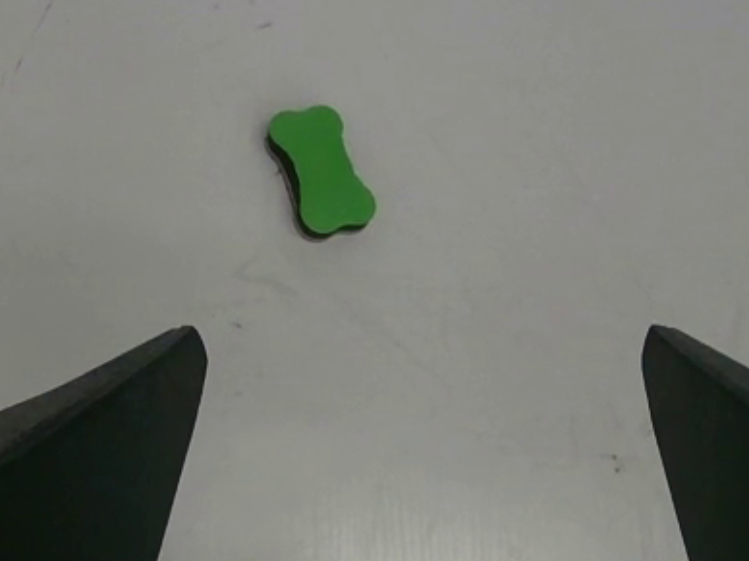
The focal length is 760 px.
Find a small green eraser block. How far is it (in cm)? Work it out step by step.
Position in the image: (332, 201)
Endpoints: (288, 183), (347, 160)
Apparent size = sqrt((347 - 288)^2 + (183 - 160)^2) = 63 px
Actual size: about 3.4 cm
Depth = focal length * actual size / apparent size = 760 * 3.4 / 63 = 41.0 cm
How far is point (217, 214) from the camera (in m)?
0.388
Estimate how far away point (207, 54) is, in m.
0.424
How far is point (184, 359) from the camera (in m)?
0.140
